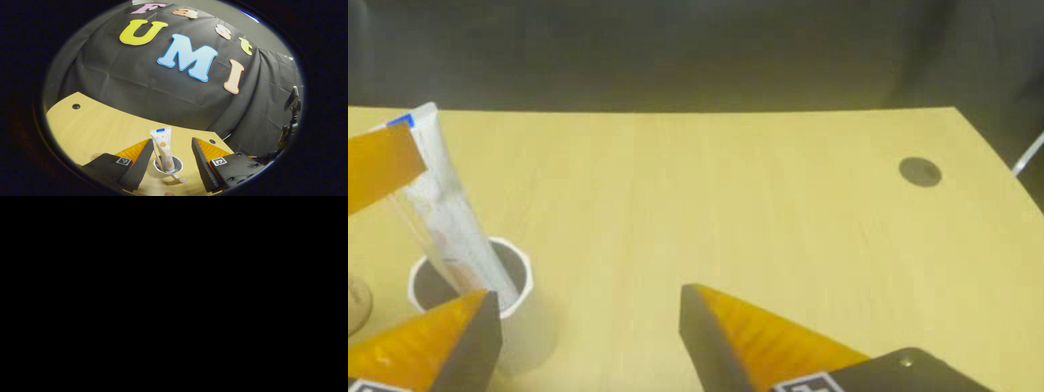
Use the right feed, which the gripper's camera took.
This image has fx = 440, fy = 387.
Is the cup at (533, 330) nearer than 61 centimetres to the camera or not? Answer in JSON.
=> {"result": true}
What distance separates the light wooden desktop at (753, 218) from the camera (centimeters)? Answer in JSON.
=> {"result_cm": 42.1}
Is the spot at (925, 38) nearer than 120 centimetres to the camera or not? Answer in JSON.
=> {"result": true}
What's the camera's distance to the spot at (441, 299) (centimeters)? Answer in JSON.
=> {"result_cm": 25.2}
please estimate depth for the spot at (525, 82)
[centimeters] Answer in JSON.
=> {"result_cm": 58.2}
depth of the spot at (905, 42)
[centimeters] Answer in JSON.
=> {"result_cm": 51.3}
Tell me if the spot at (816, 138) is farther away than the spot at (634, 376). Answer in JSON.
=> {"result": true}
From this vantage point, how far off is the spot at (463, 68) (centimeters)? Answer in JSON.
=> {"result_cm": 56.8}
